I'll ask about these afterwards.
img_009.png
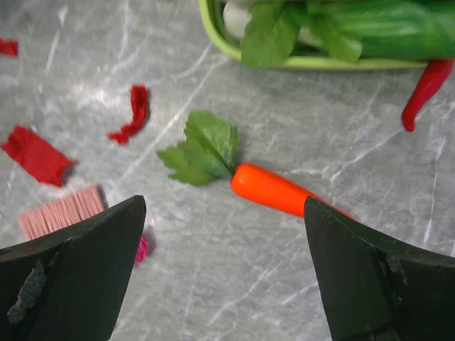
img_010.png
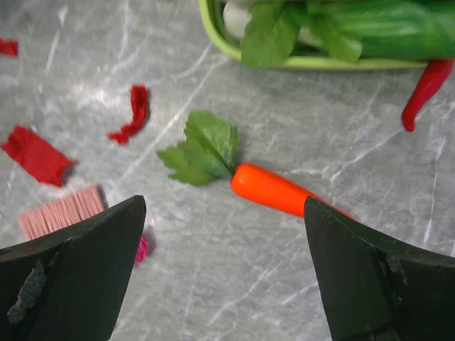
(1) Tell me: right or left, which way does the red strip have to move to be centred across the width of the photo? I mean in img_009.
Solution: right
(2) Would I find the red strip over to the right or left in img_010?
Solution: left
